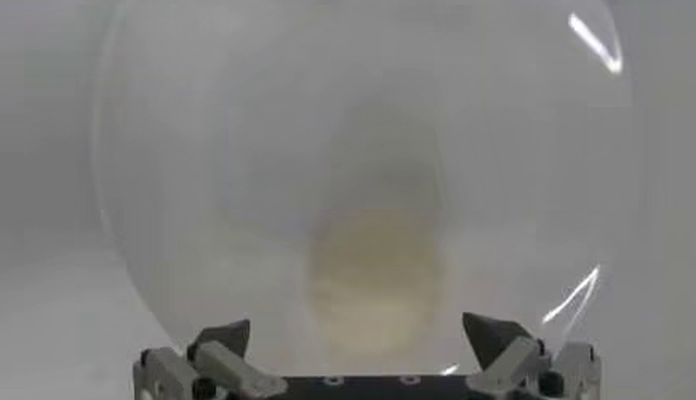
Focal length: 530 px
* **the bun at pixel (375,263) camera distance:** 0.31 m
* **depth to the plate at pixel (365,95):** 0.30 m
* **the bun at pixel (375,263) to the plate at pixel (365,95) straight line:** 0.10 m
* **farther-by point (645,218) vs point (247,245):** 0.08 m
